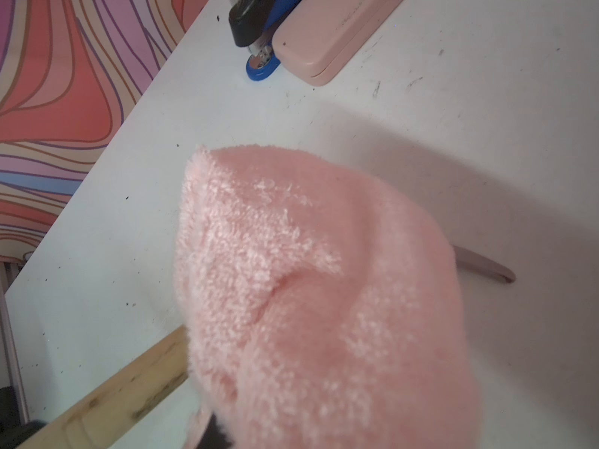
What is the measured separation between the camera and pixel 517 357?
6.36 inches

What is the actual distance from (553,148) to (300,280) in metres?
0.209

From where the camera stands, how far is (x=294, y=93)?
0.263 m

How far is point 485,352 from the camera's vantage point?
6.52 inches

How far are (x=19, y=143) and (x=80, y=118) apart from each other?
0.289 feet

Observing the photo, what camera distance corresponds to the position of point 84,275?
0.950ft

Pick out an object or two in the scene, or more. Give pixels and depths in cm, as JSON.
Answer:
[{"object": "rag", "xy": [308, 291], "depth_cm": 6.4}]

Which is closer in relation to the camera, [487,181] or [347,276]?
[347,276]

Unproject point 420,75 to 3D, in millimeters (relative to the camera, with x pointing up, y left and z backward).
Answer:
(117, -100, -227)

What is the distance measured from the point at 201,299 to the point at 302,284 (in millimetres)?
29

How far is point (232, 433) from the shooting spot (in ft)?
0.192

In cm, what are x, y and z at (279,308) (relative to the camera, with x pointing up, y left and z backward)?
(-2.0, 0.6, -6.3)

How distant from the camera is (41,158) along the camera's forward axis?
34.3 centimetres

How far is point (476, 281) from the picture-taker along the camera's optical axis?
176 mm

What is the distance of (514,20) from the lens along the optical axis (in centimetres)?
21.6

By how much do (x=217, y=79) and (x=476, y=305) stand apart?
335 millimetres

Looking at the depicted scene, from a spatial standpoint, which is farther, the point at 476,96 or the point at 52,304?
the point at 52,304

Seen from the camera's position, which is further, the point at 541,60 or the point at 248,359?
the point at 541,60
